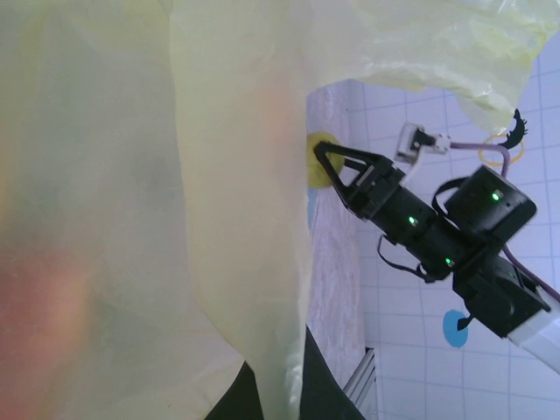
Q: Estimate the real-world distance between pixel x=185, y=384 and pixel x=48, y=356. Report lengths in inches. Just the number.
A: 4.7
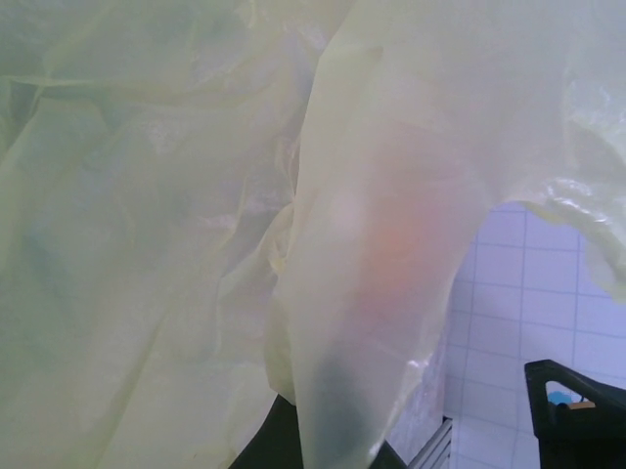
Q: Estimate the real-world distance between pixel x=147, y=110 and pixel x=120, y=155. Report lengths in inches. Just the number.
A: 1.2
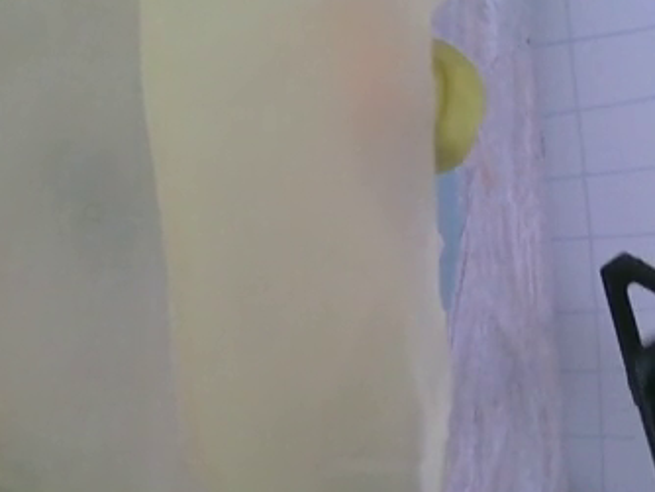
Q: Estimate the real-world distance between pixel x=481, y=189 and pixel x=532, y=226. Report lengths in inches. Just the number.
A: 5.4
